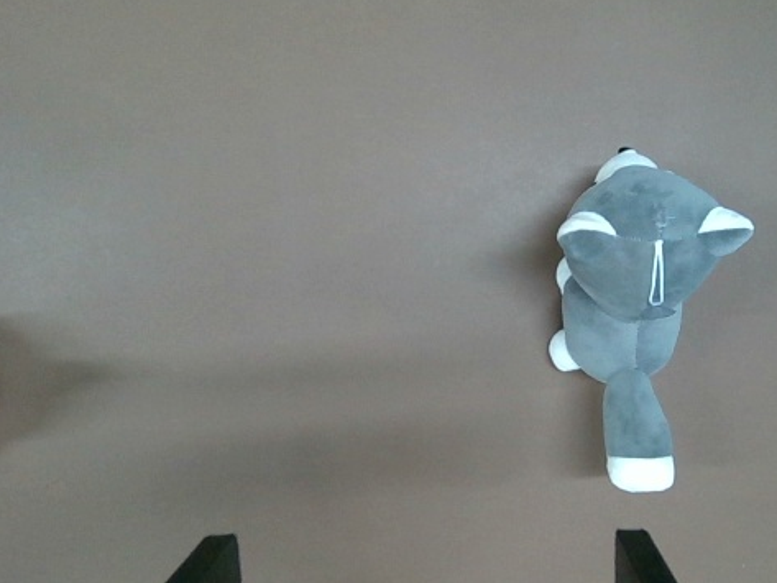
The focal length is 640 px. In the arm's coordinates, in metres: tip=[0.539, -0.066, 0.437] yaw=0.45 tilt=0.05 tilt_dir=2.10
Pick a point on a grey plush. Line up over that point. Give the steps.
Grey plush: at (643, 237)
Going straight down, the gripper lands at: (457, 342)
Gap right in the image ≈ 0.135 m
Gap up in the image ≈ 0.090 m
Image right, in the arm's axes = (cos(yaw), sin(yaw)) = (cos(0.45), sin(0.45)) = (0.900, 0.435)
Image up, in the arm's axes = (-sin(yaw), cos(yaw)) = (-0.435, 0.900)
Move = gap right × image right + gap up × image up = 0.135 × (0.900, 0.435) + 0.090 × (-0.435, 0.900) = (0.082, 0.140) m
Goal = tip + move = (0.539, -0.066) + (0.082, 0.140) = (0.621, 0.074) m
Length of the move = √(0.082² + 0.140²) = 0.162 m
Lined up before the move (within 0.02 m)? 0.162 ≥ 0.02, so no
